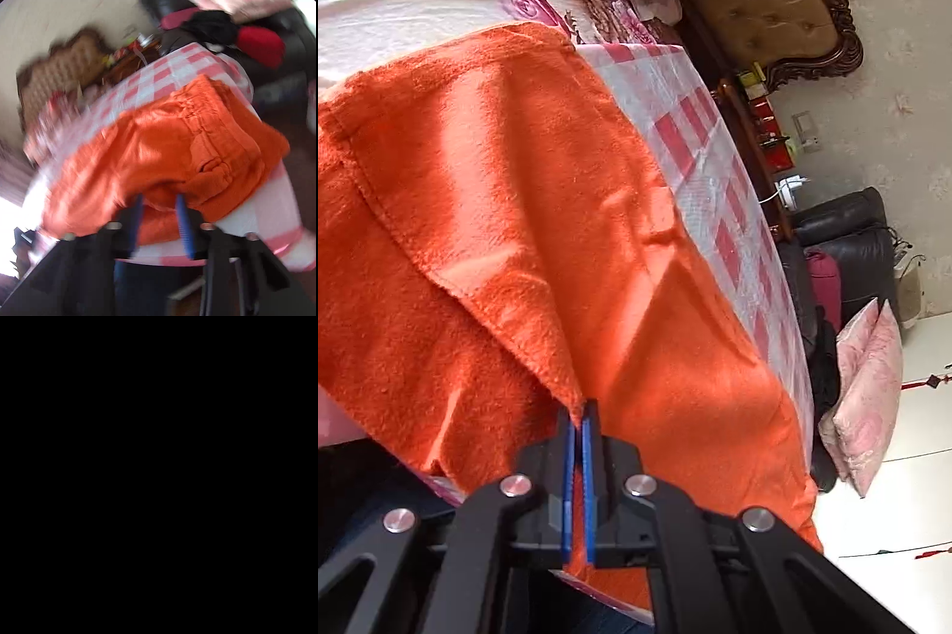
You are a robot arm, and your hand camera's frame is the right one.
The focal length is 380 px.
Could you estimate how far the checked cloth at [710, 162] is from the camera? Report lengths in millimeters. 374 mm
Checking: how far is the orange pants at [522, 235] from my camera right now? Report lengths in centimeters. 10.7 cm
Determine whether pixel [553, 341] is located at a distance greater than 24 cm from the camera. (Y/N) N
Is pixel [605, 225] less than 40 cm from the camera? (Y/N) Y
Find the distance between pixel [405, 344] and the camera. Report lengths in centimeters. 8.6 cm
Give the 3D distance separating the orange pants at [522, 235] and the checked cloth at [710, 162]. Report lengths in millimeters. 323 mm
